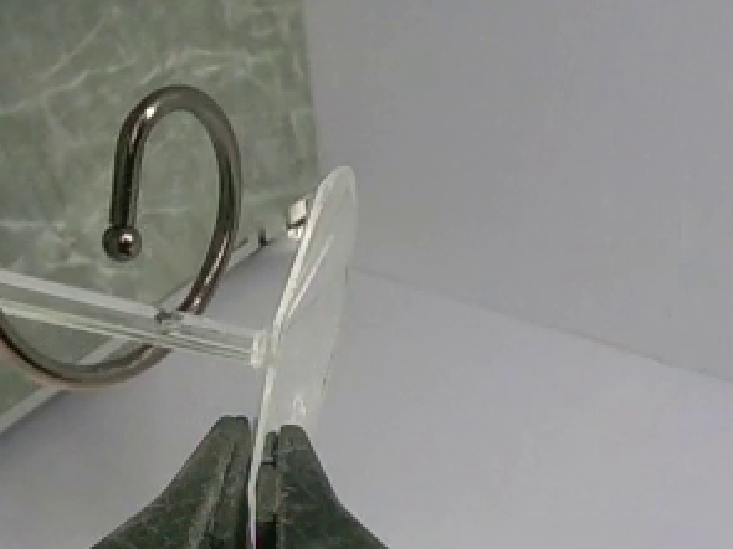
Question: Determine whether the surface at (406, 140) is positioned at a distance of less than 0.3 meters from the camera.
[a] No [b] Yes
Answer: [a]

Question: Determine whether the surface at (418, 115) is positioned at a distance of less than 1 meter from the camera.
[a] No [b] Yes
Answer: [b]

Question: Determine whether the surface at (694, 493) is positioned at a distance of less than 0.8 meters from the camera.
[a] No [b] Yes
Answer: [b]

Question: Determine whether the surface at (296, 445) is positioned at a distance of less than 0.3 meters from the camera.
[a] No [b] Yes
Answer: [b]

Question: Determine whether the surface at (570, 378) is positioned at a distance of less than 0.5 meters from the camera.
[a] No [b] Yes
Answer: [a]

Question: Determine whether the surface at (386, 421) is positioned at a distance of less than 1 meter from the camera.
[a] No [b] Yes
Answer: [b]

